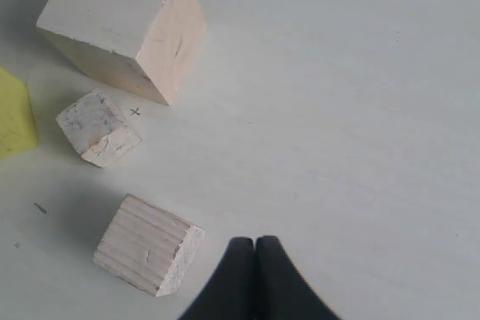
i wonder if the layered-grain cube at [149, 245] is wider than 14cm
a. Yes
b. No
b
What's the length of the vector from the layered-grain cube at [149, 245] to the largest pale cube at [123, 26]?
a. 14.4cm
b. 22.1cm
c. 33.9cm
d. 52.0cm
a
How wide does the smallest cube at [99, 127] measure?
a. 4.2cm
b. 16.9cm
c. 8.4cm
a
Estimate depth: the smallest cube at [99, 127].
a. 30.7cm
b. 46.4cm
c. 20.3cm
a
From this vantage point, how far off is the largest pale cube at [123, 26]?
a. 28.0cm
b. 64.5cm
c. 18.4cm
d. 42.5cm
a
